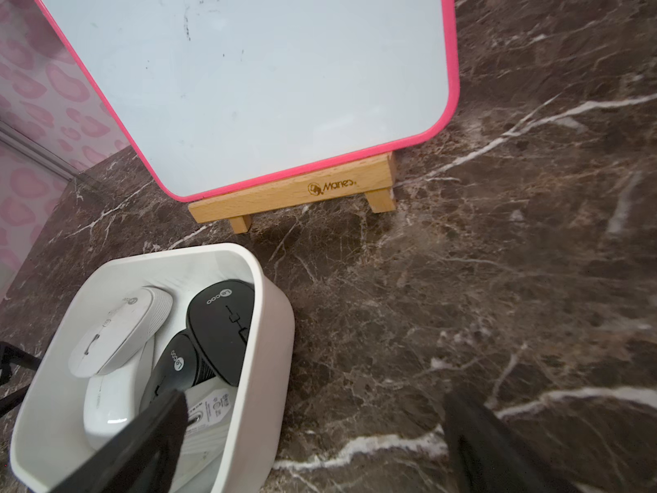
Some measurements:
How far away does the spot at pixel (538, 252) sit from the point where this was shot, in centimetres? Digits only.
18
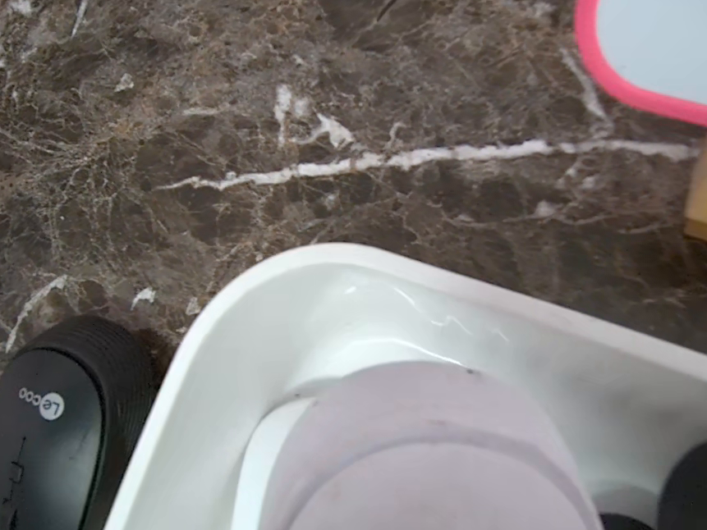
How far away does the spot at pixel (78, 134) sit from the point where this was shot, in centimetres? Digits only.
29
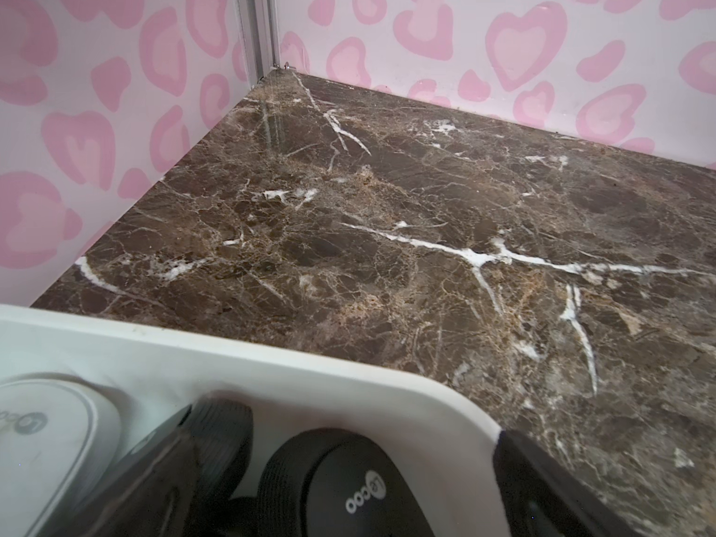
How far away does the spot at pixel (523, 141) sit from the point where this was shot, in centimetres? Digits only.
33
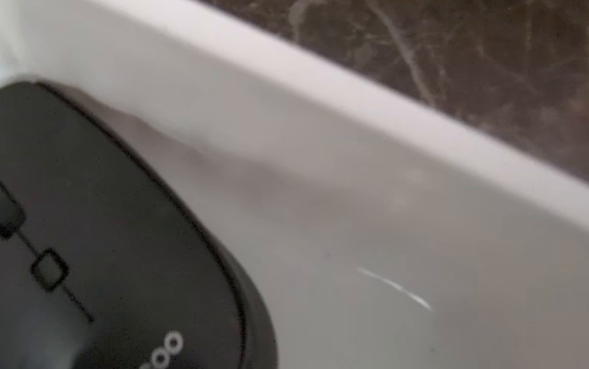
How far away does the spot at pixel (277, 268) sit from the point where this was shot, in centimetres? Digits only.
14
